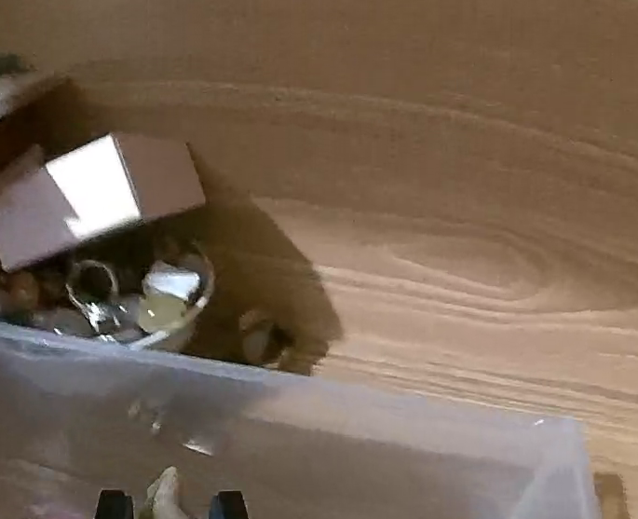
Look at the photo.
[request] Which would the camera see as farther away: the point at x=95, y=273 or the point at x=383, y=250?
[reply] I'd go with the point at x=383, y=250.
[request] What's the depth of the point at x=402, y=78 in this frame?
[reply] I'd say 24.3 cm.
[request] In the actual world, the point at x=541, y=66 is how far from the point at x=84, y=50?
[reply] Roughly 20.7 cm in a straight line.
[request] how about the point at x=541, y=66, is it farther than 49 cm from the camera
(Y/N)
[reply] N
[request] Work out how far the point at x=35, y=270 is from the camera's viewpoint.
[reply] Somewhere near 22.0 cm.
